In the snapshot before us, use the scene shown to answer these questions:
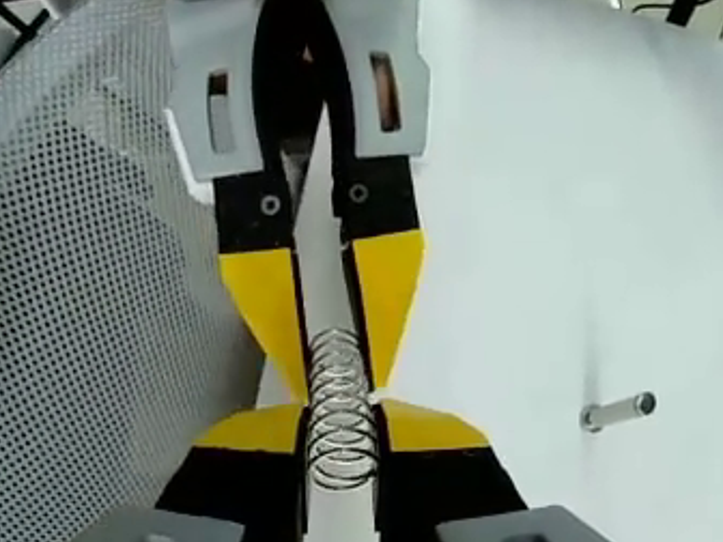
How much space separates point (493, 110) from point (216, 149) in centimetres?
26.4

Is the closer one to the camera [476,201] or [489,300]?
[489,300]

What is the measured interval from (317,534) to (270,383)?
87mm

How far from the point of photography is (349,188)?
0.433 feet

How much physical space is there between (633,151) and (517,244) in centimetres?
14.7

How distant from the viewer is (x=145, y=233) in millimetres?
206

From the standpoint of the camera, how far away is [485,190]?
29.6 centimetres

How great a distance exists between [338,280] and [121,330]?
0.126 metres

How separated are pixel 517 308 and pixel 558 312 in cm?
2.7

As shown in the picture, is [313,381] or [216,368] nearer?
[313,381]

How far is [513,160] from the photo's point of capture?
1.007ft

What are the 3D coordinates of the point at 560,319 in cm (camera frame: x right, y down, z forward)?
(12.0, 3.2, 25.8)

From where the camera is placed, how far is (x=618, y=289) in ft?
0.872

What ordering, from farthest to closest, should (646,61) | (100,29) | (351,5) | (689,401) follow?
(646,61) → (689,401) → (100,29) → (351,5)

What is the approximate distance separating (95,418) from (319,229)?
172 mm

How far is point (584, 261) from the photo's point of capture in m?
0.274

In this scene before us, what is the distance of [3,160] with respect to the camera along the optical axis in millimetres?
132

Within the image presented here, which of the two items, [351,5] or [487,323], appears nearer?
[351,5]

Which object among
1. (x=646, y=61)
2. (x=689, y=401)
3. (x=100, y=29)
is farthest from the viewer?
(x=646, y=61)

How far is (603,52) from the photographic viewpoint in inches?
14.44

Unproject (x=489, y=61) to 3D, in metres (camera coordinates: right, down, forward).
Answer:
(0.113, -0.176, 0.353)

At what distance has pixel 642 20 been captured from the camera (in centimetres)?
40.1

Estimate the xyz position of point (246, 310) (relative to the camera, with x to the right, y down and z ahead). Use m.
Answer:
(-0.033, 0.012, 0.128)
